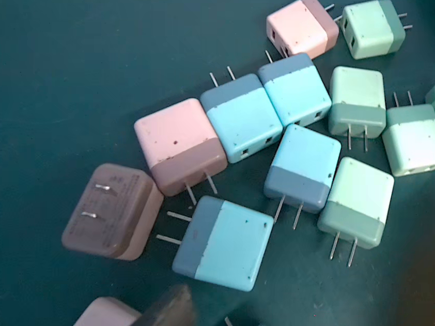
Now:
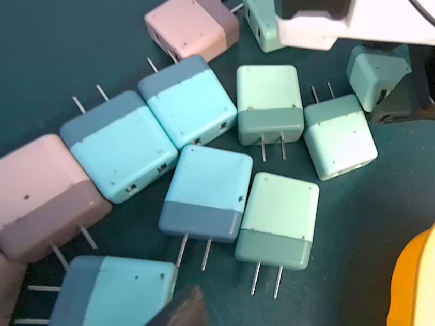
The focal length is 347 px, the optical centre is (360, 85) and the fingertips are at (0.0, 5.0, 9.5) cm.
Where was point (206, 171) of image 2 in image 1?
[305, 147]
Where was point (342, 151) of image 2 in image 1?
[416, 151]
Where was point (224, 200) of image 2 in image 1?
[316, 173]
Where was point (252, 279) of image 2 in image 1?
[331, 247]
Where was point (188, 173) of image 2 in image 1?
[291, 146]
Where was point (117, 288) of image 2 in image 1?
[231, 227]
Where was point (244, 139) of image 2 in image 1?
[334, 128]
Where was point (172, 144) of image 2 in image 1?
[280, 122]
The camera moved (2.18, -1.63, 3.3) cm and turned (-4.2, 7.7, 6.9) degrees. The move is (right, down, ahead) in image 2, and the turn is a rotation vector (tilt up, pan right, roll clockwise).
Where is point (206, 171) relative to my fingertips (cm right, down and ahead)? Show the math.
Match in image 1: (305, 147)
Lens distortion: small
Without the rotation = (305, 147) rotated by (4.2, -7.7, -6.9) degrees = (263, 132)
Shift in x = 263 − 206 = 57 px
Pixels from centre = 263 − 360 = -97 px
Depth = (focal length × move right − pixels from centre × move ahead) / shift = (347 × 2.18 − (-97) × 3.3) / 57 = (756.46 − (-320.1)) / 57 = 1076.56 / 57 = 18.9 cm
Right of the camera ≈ -8.4 cm
Down from the camera ≈ 4.3 cm
From the fingertips = (right, down, depth) − fingertips = (-8.4, 4.3, 18.9) − (0.0, 5.0, 9.5) = (-8.4, -0.7, 9.4) cm
Between the fingers? no
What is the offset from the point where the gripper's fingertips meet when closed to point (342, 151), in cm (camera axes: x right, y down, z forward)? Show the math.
Match in image 1: (416, 151)
Lens distortion: small
Without the rotation = (416, 151) rotated by (4.2, -7.7, -6.9) degrees = (374, 120)
Shift in x = 374 − 342 = 32 px
Pixels from centre = 374 − 360 = 14 px
Depth = (focal length × move right − pixels from centre × move ahead) / shift = (347 × 2.18 − 14 × 3.3) / 32 = (756.46 − 46.2) / 32 = 710.26 / 32 = 22.2 cm
Right of the camera ≈ -1.2 cm
Down from the camera ≈ 3.9 cm
From the fingertips = (right, down, depth) − fingertips = (-1.2, 3.9, 22.2) − (0.0, 5.0, 9.5) = (-1.2, -1.1, 12.7) cm
Between the fingers? no
